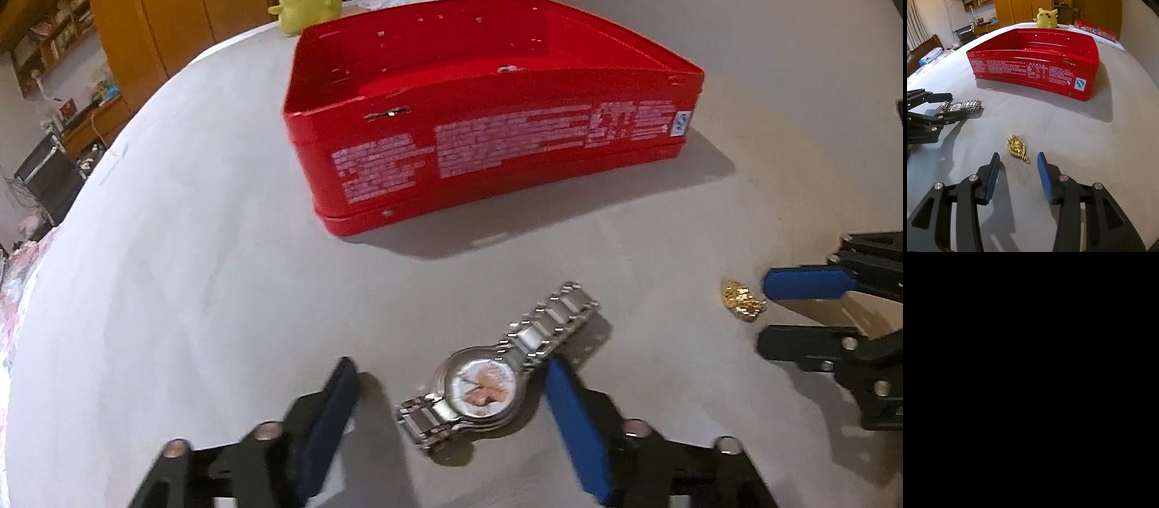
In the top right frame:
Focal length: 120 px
<question>For a two-finger grasp, how wide is the gold pendant located at <1017, 147>? [millimetres] Leave out the unit.</question>
<answer>19</answer>
<question>Need the gold pendant located at <1017, 147>'s length. [millimetres] Leave out the unit.</question>
<answer>35</answer>
<question>i need the depth for the gold pendant located at <1017, 147>
[millimetres] Leave out the unit.</question>
<answer>132</answer>
